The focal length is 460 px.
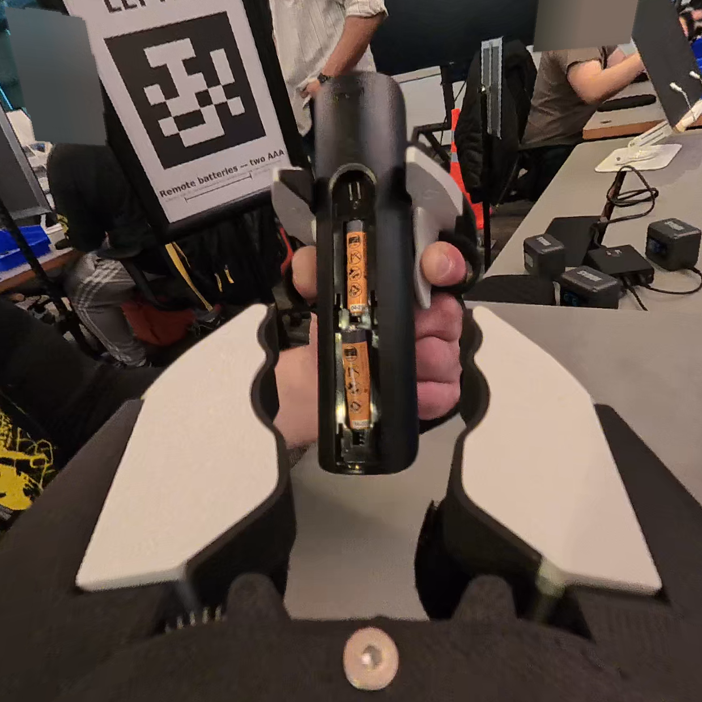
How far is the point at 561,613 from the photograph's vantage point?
2.43 inches

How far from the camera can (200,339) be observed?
7.773 feet

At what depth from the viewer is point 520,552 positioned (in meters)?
0.06

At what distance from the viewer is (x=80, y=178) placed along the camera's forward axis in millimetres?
1448

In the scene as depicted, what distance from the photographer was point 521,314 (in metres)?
0.54

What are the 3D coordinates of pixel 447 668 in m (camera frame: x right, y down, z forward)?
(0.010, 0.034, 0.049)

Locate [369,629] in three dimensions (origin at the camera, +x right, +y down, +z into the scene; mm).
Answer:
(2, 31, 53)

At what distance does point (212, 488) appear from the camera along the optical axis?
74mm

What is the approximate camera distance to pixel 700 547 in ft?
0.21

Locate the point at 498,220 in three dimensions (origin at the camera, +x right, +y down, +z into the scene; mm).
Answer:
(975, -864, 2936)

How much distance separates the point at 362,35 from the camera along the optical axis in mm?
1399

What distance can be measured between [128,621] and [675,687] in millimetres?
64

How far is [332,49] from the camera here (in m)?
1.48
